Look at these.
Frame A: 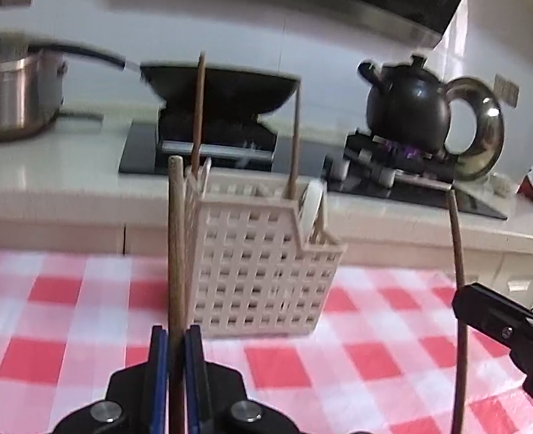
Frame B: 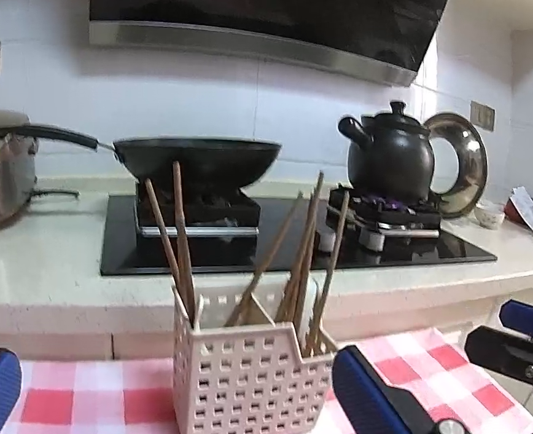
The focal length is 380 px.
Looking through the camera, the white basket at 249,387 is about 0.299 meters away.
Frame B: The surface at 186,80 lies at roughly 0.908 meters from the camera.
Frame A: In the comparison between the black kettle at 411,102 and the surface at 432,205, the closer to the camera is the surface at 432,205.
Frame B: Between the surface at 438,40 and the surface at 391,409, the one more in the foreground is the surface at 391,409.
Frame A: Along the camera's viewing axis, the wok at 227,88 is 0.597 meters out.
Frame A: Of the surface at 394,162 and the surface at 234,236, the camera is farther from the surface at 394,162.
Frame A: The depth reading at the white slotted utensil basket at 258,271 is 0.341 meters.
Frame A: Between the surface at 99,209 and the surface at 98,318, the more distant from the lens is the surface at 99,209.
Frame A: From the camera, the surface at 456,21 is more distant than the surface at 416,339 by 0.665 meters.
